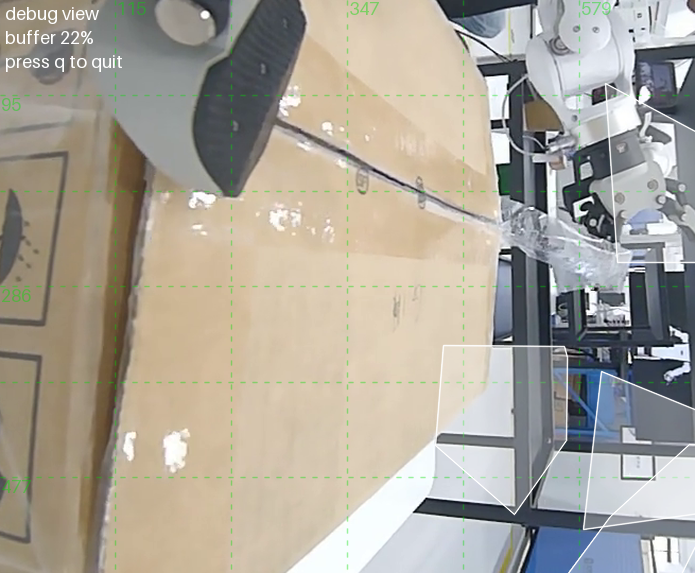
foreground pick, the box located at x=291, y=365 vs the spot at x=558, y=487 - the box located at x=291, y=365
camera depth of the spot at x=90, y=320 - 10.7 centimeters
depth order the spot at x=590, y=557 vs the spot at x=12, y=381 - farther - the spot at x=590, y=557
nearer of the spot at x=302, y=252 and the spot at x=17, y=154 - the spot at x=17, y=154
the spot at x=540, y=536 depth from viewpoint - 372.8 centimeters
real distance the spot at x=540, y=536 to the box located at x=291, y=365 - 422.7 centimeters
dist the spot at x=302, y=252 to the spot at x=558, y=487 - 415.7 centimeters
